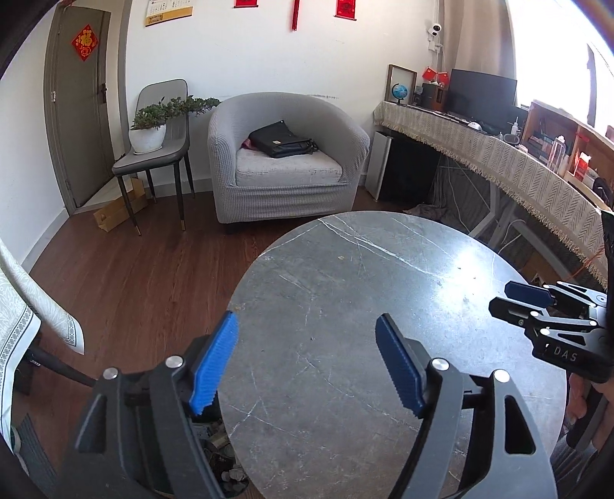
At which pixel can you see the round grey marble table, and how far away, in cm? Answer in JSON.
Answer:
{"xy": [384, 291], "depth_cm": 25.8}

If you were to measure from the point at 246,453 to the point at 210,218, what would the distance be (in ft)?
4.267

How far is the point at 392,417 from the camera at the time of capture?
0.490 ft

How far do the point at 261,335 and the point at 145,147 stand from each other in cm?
125.5

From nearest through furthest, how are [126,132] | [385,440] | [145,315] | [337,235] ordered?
[385,440]
[337,235]
[145,315]
[126,132]

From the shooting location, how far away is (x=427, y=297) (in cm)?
25.4

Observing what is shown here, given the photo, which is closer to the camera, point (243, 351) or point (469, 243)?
point (243, 351)

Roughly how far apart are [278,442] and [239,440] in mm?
30

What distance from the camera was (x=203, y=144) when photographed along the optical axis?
1.295 meters

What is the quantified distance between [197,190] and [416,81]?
1.798 meters

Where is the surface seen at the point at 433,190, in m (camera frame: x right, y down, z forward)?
(0.972, -0.484, 1.550)

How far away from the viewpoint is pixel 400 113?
3.941 feet

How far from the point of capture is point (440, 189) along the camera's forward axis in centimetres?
149.6

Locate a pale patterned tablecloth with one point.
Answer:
(22, 307)

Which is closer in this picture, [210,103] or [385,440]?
[385,440]

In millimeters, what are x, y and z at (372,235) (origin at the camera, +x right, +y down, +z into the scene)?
(100, -28, 342)

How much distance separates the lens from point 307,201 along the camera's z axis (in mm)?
1070

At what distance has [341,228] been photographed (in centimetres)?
34.9

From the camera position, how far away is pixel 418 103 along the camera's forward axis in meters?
1.313
